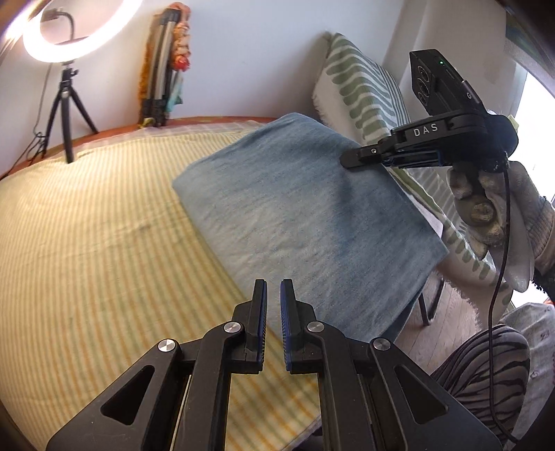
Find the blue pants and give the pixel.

(298, 214)

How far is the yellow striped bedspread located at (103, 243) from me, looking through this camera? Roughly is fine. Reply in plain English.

It's roughly 16 centimeters from the lens.

